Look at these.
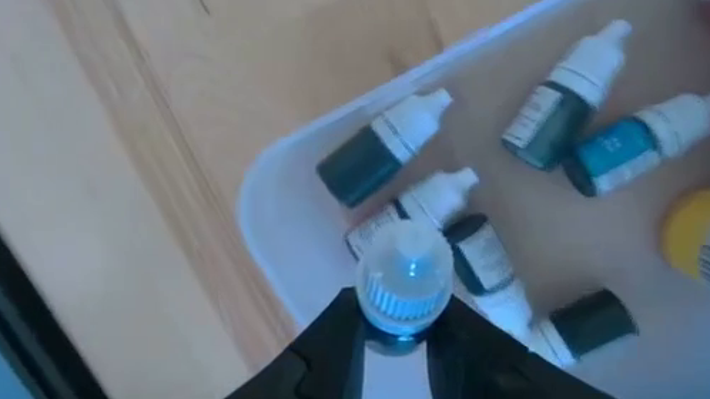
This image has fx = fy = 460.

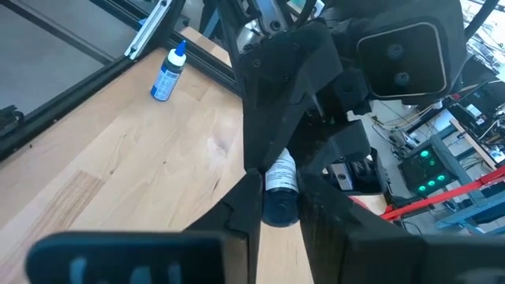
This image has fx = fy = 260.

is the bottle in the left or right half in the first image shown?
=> Right.
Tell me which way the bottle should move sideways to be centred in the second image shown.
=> Right.
